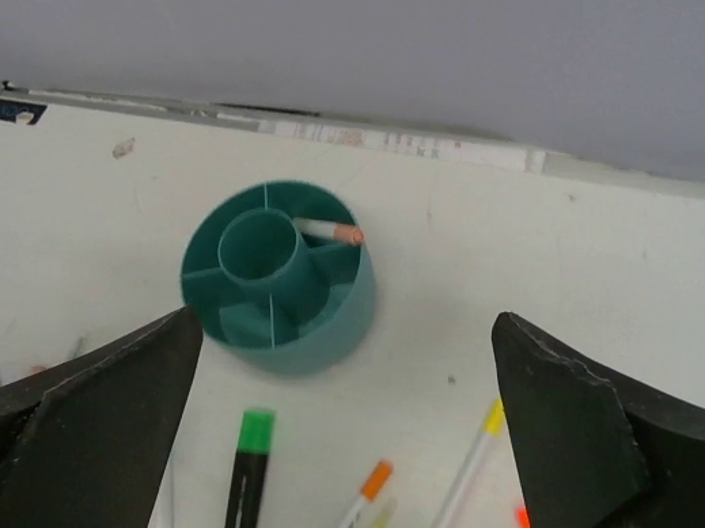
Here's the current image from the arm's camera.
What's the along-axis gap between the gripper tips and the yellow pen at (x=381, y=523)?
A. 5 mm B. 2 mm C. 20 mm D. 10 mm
C.
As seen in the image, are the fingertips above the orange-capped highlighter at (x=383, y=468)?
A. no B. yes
B.
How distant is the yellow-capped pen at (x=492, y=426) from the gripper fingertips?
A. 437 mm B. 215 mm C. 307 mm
C.
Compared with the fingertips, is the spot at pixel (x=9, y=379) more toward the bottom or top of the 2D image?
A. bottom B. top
A.
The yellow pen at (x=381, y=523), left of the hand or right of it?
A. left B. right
B.
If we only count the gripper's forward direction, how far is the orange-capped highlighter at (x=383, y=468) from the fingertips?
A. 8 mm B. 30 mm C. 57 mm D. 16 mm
C.
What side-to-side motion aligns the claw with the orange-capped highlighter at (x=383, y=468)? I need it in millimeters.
Right by 19 mm.
